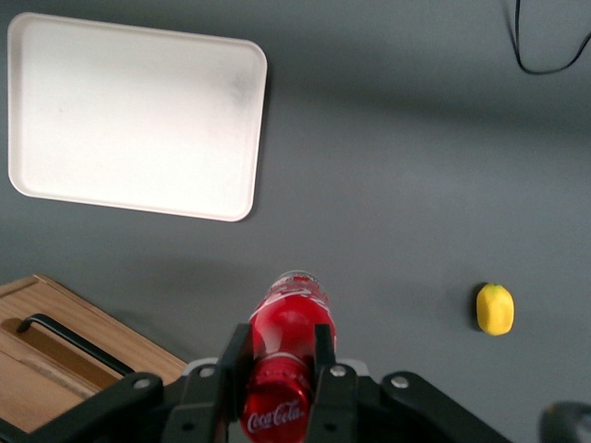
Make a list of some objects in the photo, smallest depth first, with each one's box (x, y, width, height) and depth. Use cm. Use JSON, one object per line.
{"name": "wooden drawer box", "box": [0, 275, 186, 157], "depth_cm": 41.8}
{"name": "yellow toy fruit", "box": [476, 283, 38, 53], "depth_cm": 53.5}
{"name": "white rectangular tray", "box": [8, 13, 259, 209], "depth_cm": 54.1}

